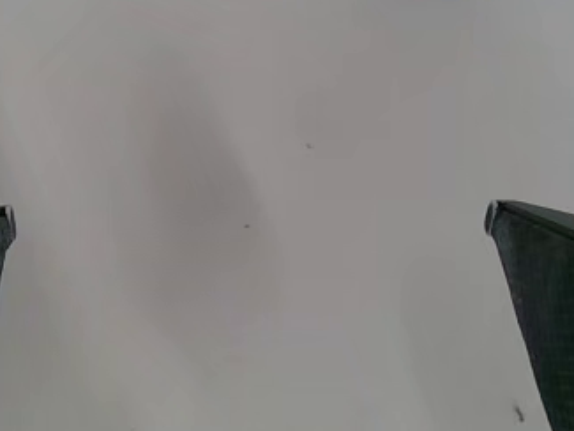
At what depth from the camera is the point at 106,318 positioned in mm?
156

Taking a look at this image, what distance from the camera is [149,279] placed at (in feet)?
0.532

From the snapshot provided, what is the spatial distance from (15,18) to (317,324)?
4.70 inches

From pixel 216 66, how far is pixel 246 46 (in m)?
0.011

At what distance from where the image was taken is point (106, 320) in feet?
0.511

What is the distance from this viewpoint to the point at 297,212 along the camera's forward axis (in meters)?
0.174

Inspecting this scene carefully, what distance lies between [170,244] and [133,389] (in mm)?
35

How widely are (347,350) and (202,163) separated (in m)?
0.059

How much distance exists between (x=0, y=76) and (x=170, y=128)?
0.049 metres

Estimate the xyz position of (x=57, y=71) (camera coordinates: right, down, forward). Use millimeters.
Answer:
(-63, -39, 183)

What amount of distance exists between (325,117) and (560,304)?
0.107m

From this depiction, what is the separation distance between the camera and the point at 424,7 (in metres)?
0.207

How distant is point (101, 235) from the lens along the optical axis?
0.542 feet

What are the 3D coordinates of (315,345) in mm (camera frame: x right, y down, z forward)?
(6, 29, 158)

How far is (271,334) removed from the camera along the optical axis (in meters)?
0.159

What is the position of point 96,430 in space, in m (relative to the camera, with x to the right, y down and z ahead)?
(-0.040, 0.044, 0.143)

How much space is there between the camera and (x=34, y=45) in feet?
0.610

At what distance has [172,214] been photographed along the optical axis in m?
0.170
